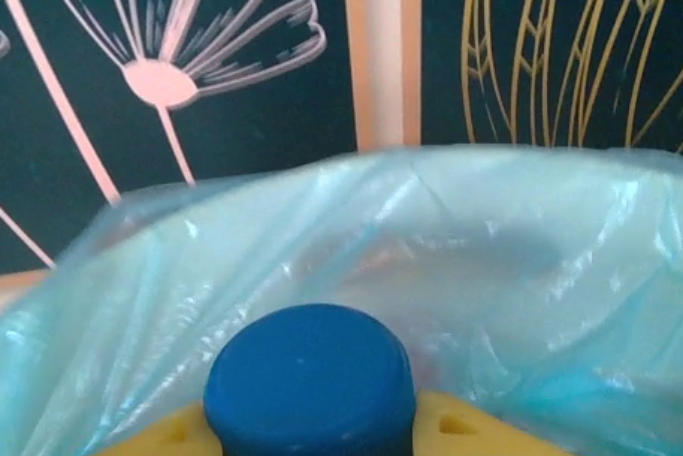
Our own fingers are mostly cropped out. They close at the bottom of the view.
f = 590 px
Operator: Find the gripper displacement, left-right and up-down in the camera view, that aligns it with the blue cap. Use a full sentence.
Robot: Relative to where the gripper currently aims, the blue cap lies 0.1 cm left and 1.9 cm up.
